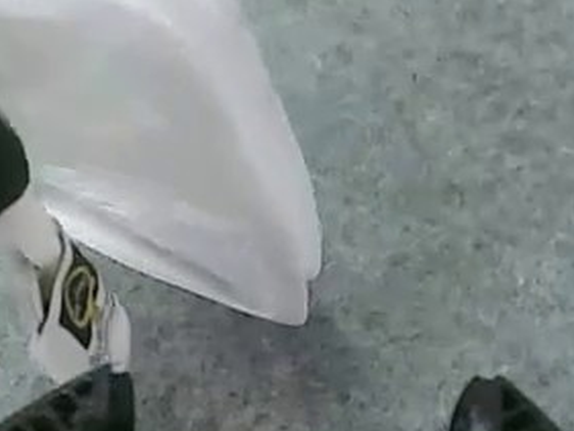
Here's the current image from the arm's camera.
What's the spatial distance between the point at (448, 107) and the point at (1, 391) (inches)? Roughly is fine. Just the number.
7
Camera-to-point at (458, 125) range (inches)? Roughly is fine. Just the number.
12
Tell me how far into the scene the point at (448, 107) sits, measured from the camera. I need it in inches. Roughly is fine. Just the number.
12
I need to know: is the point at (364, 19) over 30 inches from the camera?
no
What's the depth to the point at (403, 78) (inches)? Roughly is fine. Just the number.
12
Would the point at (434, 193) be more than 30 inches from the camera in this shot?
no
